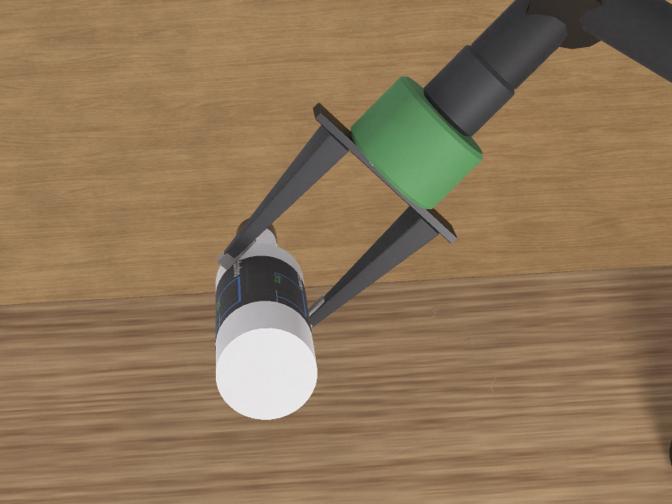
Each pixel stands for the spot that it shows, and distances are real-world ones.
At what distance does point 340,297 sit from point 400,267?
875mm

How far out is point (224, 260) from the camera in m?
0.938

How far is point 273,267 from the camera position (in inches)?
36.44

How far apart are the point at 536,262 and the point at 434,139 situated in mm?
964

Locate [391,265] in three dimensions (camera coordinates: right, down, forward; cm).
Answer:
(3.6, 0.9, 93.9)

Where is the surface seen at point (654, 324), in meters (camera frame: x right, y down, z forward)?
(0.238, 0.054, 1.072)

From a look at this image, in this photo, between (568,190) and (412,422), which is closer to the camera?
(412,422)

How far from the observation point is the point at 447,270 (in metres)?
1.820

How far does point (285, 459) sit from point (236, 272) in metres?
0.165

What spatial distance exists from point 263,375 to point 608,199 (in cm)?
110.9

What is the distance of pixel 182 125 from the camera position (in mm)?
1940

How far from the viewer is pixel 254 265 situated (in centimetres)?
92.6

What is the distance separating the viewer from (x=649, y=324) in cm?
107.2

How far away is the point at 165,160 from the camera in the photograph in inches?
75.23

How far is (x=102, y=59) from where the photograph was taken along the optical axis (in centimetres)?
200.1

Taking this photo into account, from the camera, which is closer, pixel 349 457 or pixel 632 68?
pixel 349 457

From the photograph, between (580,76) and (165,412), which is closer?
(165,412)
